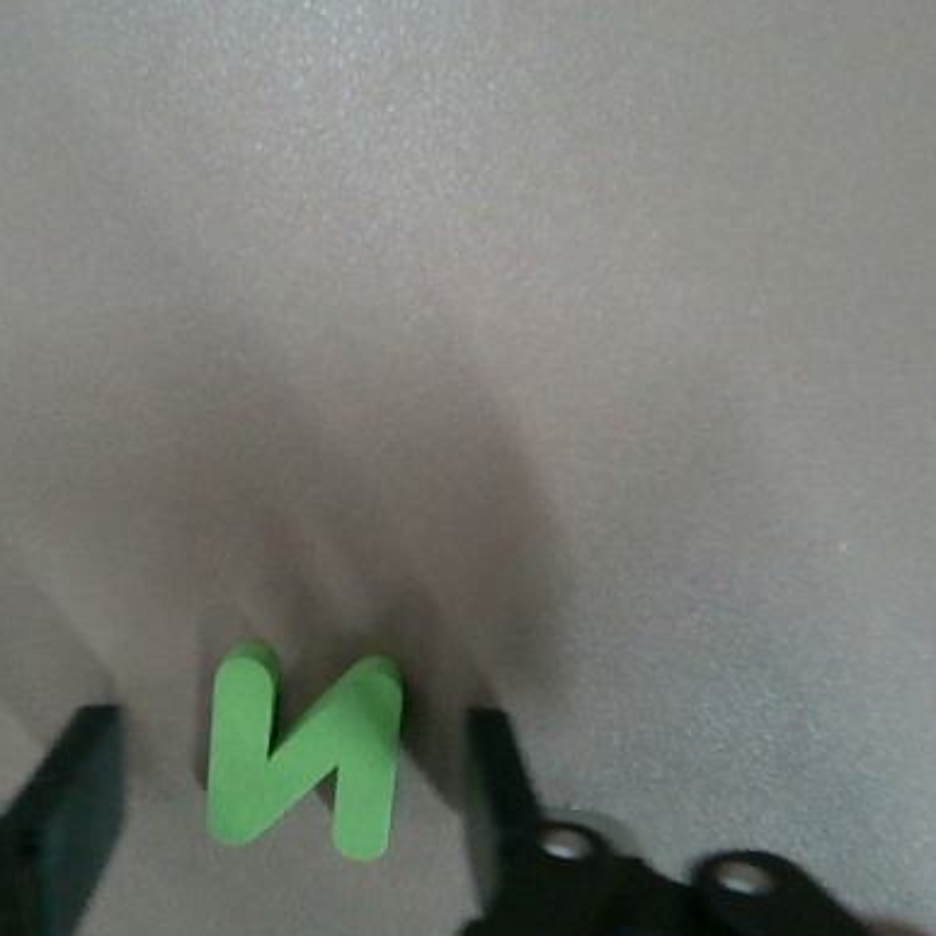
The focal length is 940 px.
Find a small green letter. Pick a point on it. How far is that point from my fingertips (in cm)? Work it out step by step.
Where the fingertips would meet: at (290, 787), depth ≈ 16.4 cm
Small green letter: at (350, 731), depth ≈ 14.7 cm
Ahead = object depth - fingertip depth = 14.7 - 16.4 = -1.7 cm
Right of the fingertips ≈ 1.0 cm
Down from the fingertips ≈ -1.5 cm
Distance = √(ahead² + right² + down²) = √((-1.7)² + 1.0² + (-1.5)²) = 2.5 cm
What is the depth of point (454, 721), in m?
0.154
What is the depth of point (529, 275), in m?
0.142
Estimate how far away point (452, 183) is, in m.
0.141
